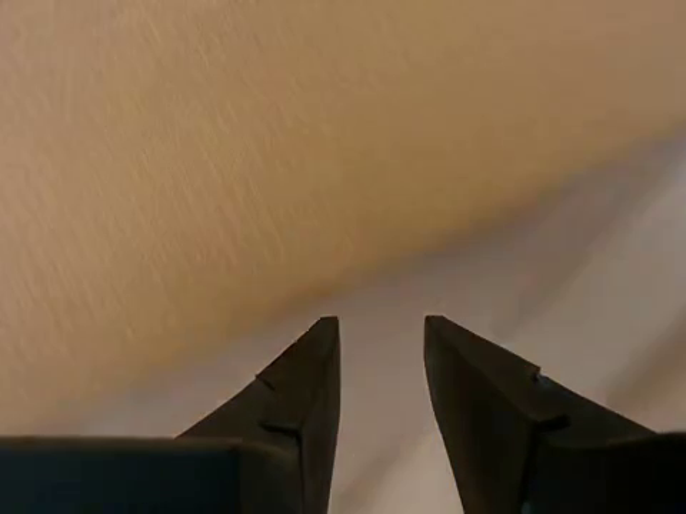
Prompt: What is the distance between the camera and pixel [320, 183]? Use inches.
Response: Its depth is about 4.9 inches.

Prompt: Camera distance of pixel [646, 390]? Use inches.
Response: I'd say 6.8 inches.

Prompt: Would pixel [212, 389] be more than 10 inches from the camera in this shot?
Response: no

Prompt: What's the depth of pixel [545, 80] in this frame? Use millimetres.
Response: Around 124 millimetres.

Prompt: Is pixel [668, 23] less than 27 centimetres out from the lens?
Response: yes

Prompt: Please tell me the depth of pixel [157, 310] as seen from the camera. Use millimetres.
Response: 132 millimetres, roughly.

